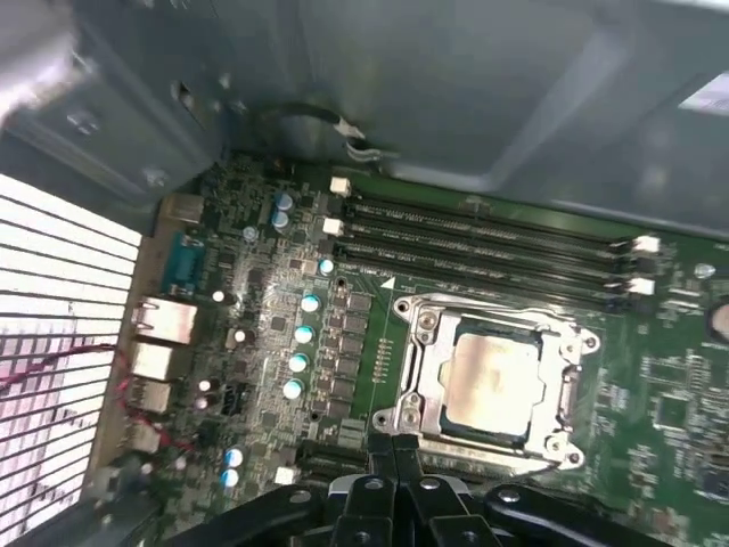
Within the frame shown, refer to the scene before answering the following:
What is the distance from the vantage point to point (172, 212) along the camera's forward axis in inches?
8.01

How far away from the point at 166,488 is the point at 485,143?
21.4 cm

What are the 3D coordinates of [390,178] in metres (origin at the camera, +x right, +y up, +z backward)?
(0.014, 0.051, -0.231)

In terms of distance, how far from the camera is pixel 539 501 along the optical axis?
0.337 feet

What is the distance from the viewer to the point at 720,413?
0.219 m

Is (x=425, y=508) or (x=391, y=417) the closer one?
(x=425, y=508)

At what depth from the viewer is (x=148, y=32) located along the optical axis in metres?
0.120

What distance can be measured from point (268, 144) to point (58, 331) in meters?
0.119

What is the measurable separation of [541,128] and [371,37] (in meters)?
0.069

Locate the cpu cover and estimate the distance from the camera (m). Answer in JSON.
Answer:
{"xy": [425, 367], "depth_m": 0.215}

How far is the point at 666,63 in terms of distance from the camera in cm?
11.4

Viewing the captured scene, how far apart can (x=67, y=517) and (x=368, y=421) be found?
0.417ft

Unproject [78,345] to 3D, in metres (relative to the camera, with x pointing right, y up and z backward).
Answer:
(-0.102, -0.024, -0.161)

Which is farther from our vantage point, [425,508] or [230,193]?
[230,193]

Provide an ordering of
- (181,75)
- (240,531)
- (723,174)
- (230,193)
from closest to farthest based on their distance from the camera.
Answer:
(240,531)
(181,75)
(723,174)
(230,193)

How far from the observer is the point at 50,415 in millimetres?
153

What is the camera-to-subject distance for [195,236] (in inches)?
8.86

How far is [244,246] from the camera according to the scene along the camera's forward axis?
0.227 metres

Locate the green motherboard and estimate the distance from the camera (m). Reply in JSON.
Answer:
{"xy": [672, 376], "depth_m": 0.220}
